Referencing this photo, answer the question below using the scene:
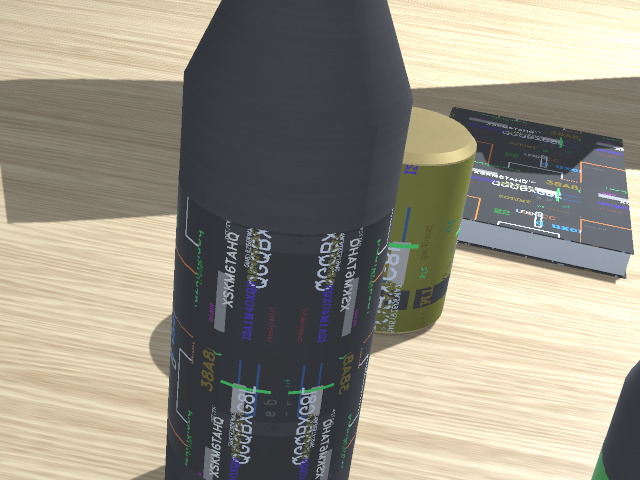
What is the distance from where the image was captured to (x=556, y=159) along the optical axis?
0.725m

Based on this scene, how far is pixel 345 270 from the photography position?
31.0cm

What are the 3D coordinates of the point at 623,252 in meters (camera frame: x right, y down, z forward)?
(0.193, 0.008, 0.602)

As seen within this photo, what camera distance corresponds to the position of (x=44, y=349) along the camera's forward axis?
47.6cm

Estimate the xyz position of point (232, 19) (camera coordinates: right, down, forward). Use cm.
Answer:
(-2.6, -6.7, 28.6)

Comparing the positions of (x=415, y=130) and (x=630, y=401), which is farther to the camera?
(x=415, y=130)

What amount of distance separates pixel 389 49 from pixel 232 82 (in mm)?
50

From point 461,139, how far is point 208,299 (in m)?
0.219

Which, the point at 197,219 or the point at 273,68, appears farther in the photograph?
the point at 197,219

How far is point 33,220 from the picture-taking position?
58.9 cm

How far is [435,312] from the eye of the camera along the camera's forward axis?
526 mm

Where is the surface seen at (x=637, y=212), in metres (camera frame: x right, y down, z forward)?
(0.236, -0.020, 0.702)

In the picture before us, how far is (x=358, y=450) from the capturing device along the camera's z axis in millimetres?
436

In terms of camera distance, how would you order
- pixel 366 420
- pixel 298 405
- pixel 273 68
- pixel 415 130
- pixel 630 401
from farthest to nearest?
1. pixel 415 130
2. pixel 366 420
3. pixel 298 405
4. pixel 273 68
5. pixel 630 401

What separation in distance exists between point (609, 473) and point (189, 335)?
147mm

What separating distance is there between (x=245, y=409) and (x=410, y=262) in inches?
7.34

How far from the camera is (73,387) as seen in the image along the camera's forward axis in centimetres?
45.2

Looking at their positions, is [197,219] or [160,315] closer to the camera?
[197,219]

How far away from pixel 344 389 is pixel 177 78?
55.4cm

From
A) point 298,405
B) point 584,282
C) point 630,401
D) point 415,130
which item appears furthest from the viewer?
point 584,282

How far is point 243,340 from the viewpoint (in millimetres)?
318

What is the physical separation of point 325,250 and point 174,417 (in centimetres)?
10.2

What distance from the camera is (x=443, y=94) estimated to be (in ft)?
2.903
